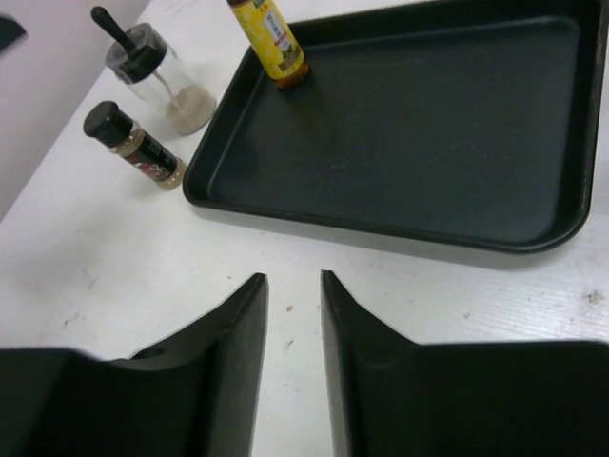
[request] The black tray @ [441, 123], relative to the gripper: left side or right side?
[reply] Right
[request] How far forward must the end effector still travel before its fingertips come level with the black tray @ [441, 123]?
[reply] 0.187 m
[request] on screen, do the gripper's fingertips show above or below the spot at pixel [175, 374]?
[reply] Above
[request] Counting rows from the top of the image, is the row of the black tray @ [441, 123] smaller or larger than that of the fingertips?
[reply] Smaller
